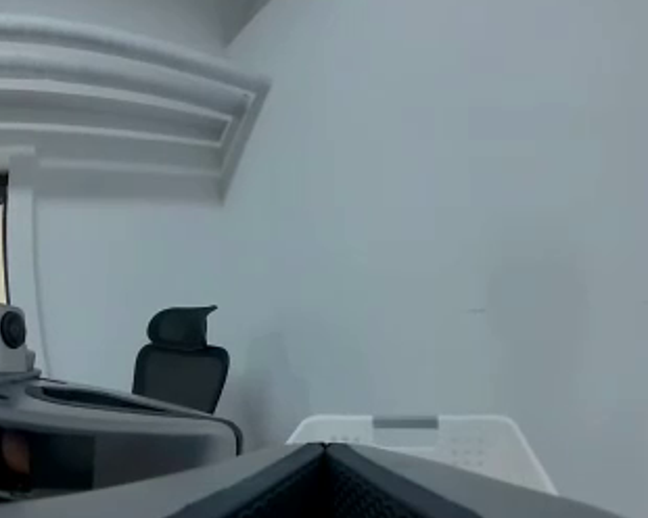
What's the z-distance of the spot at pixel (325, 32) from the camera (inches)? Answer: 41.7 in
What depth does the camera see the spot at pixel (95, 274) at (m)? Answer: 1.199 m
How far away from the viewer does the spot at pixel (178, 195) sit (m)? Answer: 1.479 m
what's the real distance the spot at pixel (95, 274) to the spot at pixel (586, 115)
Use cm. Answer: 171.8 cm
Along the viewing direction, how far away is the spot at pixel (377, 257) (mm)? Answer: 951 mm
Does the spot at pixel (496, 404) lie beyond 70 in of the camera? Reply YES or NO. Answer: NO
